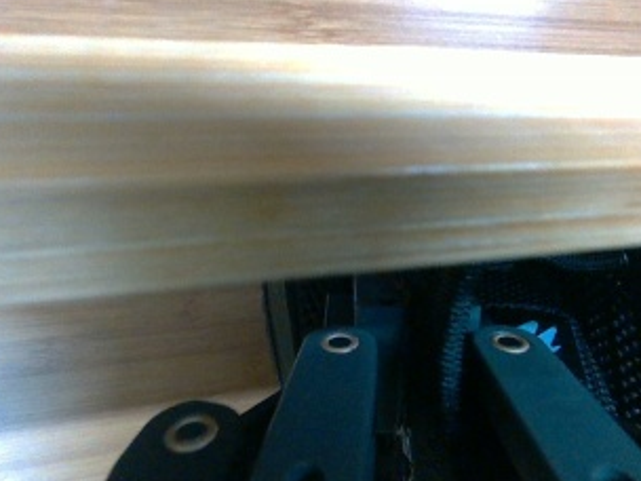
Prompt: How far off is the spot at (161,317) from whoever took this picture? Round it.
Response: The estimated depth of the spot at (161,317) from the camera is 9 in.

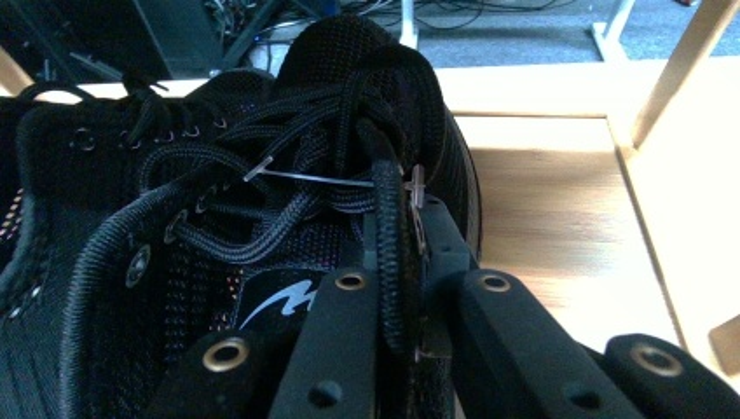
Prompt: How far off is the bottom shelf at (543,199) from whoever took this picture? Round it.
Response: The estimated depth of the bottom shelf at (543,199) from the camera is 9 in.

